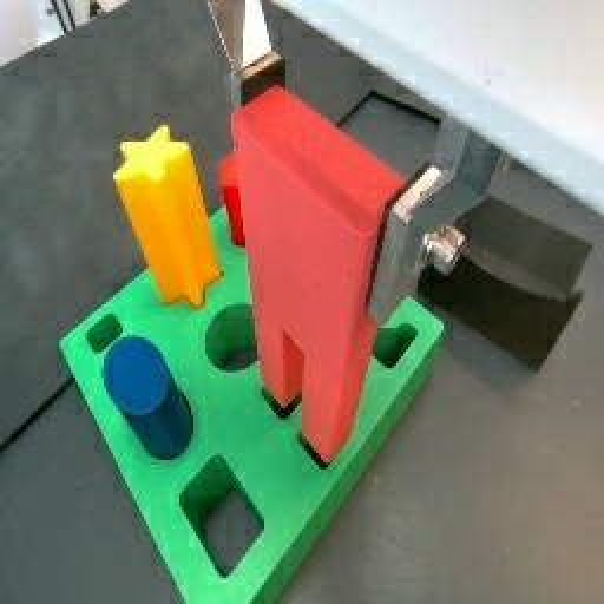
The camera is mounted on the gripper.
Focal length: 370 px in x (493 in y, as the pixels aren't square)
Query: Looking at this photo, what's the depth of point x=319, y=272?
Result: 0.14 metres
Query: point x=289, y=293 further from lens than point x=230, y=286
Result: no
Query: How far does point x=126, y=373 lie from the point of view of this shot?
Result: 0.23 metres
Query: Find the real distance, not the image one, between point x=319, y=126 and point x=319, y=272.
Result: 0.04 metres
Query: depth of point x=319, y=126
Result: 0.14 metres
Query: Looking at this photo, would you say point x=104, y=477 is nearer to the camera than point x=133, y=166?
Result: no
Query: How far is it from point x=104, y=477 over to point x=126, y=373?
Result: 0.12 metres
